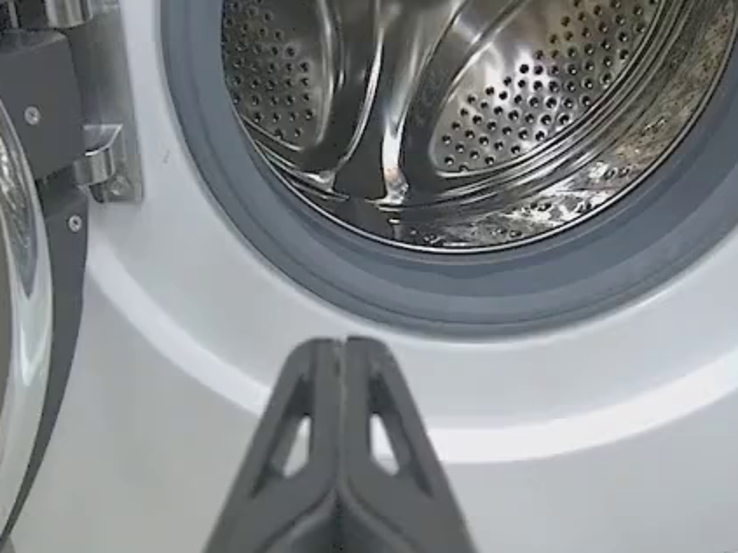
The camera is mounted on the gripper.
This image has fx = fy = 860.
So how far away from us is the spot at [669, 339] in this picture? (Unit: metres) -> Around 0.514 metres.
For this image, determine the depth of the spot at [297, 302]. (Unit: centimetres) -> Around 49.4 centimetres.
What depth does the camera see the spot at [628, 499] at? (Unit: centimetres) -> Around 55.3 centimetres.
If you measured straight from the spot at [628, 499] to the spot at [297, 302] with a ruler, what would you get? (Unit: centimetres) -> Around 25.6 centimetres.
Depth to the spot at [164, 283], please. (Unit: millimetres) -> Around 483 millimetres.
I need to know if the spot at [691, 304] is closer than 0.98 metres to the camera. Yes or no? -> Yes.
